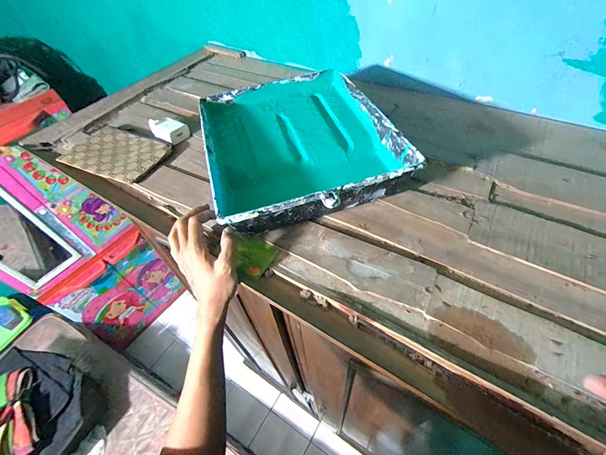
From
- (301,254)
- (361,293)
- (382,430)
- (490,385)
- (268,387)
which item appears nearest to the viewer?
(490,385)

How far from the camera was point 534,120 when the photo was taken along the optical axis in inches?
22.66

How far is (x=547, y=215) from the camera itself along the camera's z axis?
0.41 metres

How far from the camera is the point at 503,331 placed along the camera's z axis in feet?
1.04

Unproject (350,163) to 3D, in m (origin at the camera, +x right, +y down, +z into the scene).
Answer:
(0.081, -0.109, 0.498)

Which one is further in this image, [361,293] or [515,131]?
[515,131]

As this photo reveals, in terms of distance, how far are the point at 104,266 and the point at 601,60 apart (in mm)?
2229

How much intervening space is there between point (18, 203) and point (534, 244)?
6.407 ft

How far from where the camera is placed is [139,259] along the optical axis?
2.02m

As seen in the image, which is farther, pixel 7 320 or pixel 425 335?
pixel 7 320

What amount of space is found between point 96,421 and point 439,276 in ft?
6.04

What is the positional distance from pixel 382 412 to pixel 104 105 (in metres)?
1.89

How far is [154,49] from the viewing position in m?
1.10

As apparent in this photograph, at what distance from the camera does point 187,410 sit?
35.6 centimetres

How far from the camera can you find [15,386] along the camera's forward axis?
46.17 inches

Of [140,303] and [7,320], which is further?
[140,303]

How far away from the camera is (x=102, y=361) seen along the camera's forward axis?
176.0 cm

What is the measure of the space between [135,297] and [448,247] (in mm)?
2317

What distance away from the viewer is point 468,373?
0.973 ft

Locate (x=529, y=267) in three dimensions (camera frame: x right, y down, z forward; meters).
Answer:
(0.280, 0.049, 0.362)

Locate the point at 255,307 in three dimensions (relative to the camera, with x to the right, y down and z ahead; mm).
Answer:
(-201, 334, 1227)

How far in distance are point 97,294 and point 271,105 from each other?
6.270 feet

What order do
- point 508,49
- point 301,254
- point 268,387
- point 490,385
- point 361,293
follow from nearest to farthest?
point 490,385 → point 361,293 → point 301,254 → point 508,49 → point 268,387
